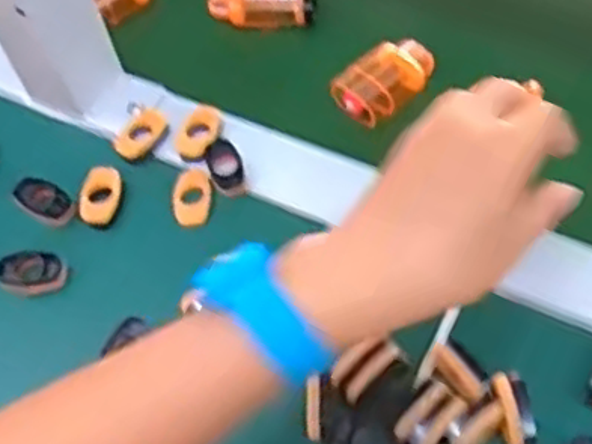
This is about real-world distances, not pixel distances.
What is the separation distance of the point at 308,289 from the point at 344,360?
0.294ft

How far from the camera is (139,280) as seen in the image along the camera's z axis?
44.9 cm

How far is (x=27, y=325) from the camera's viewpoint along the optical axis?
44.7 cm

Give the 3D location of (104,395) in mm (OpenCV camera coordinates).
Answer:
(-64, 58, 297)

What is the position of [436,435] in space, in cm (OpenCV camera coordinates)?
(6.0, 9.2, 37.0)

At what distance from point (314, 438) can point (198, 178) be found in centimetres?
16.1

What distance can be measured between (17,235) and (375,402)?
20.7 cm

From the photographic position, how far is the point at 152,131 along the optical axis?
48.9 cm

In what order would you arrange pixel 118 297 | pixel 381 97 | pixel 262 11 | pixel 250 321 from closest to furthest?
pixel 250 321 → pixel 118 297 → pixel 381 97 → pixel 262 11

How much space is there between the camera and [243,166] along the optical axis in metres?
0.467

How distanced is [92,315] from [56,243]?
4.4 cm

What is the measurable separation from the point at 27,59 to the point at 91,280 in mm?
124

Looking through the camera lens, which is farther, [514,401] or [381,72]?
[381,72]

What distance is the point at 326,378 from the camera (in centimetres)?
39.2

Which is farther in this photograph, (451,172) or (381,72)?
(381,72)

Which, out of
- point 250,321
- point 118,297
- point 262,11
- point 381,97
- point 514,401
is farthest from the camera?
point 262,11

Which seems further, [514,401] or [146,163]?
[146,163]

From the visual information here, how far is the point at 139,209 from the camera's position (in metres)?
0.467

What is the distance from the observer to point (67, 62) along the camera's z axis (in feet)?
1.556

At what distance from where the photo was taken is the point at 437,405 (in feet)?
1.247

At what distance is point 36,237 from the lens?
46.1cm

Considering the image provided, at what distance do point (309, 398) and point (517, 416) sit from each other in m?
0.092

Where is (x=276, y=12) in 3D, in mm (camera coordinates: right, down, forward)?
(-12, -133, 546)
